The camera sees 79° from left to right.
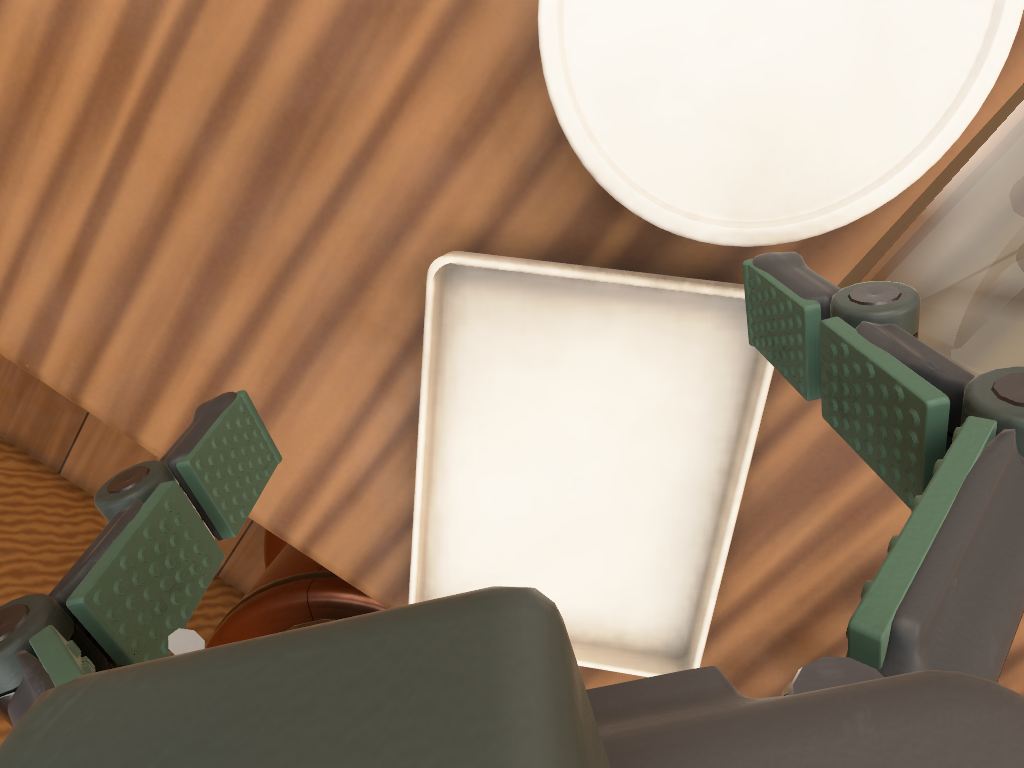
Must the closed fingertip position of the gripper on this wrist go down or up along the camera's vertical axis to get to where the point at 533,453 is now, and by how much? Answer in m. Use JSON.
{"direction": "down", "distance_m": 0.032}

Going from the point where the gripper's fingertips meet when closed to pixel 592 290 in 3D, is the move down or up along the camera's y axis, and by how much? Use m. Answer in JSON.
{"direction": "up", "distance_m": 0.028}

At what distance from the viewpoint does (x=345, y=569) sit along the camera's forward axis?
0.904 feet

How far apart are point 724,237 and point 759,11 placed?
0.057 metres

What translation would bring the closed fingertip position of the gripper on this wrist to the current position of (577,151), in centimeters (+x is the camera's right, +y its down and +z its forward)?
(2.3, -6.0, 0.3)

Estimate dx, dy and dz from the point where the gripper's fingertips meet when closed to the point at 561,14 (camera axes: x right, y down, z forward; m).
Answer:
(0.018, -0.093, -0.006)

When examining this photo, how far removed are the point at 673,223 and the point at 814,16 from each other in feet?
0.199

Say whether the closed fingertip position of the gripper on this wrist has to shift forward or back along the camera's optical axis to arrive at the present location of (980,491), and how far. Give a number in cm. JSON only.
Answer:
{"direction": "back", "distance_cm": 9.3}

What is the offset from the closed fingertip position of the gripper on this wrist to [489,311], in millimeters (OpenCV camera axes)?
(-3, -22, 56)

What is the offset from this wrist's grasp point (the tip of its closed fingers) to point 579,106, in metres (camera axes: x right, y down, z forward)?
(0.024, -0.072, 0.001)

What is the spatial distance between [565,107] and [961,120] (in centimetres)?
10.3

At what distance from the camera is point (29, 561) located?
104.6 centimetres

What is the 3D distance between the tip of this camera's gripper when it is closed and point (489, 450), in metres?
0.080

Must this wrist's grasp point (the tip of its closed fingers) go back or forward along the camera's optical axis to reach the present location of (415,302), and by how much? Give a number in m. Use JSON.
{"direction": "forward", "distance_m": 0.062}

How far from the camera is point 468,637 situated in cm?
3.1

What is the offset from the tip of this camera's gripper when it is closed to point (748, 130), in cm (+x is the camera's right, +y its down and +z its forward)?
(6.9, -6.4, -0.2)

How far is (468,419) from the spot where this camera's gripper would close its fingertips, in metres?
0.074

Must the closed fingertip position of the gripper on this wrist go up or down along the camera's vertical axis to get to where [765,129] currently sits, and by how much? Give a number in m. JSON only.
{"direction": "up", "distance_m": 0.064}

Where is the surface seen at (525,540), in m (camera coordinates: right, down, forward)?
(0.006, 0.065, 0.257)

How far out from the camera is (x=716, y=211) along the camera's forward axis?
0.177 metres
